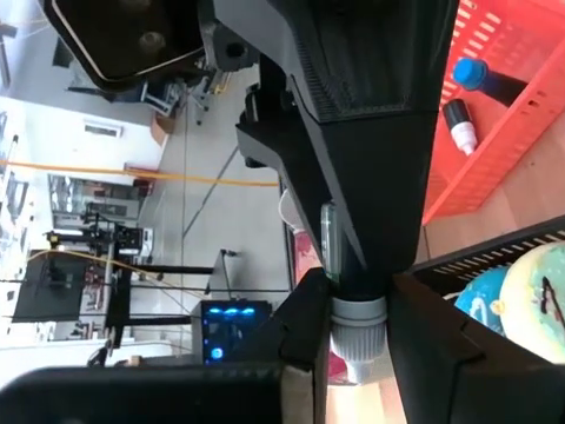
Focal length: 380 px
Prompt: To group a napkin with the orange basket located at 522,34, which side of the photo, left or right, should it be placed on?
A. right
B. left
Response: A. right

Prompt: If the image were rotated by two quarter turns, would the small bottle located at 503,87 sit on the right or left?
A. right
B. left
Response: B. left

